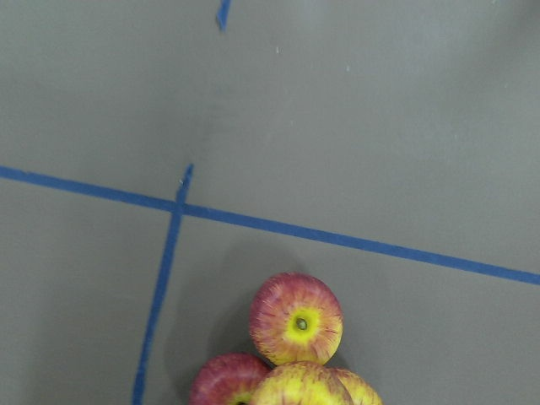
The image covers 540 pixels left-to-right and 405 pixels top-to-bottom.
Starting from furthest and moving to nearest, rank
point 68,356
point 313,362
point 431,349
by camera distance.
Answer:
point 431,349 > point 68,356 > point 313,362

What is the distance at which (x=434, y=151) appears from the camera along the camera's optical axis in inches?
14.72

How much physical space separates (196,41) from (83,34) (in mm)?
104

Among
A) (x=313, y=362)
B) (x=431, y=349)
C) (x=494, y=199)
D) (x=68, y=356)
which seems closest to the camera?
(x=313, y=362)

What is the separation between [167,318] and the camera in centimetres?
32.9

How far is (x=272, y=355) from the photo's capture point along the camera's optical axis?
27.6cm

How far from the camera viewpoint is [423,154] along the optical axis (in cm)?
37.2

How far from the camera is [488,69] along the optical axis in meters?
0.39

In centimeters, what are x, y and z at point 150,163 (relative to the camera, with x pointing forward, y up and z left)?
(34.9, 3.6, 10.6)

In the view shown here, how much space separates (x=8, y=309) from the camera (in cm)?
32.0

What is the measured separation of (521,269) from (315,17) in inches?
12.21

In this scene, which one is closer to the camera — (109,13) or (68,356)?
(68,356)

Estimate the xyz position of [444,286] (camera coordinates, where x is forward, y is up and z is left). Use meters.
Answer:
(0.354, -0.074, -0.158)

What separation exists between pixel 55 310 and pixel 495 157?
1.382ft

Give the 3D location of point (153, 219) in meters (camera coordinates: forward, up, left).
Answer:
(0.341, -0.014, 0.102)

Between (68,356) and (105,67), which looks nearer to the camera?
(68,356)

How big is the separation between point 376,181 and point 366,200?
0.067ft

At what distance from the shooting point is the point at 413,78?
0.38 metres

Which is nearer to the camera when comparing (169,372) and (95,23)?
(169,372)

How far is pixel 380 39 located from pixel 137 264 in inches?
12.35

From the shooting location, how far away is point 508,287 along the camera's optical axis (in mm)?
359

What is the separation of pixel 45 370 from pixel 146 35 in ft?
1.00

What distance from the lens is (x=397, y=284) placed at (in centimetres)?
35.1
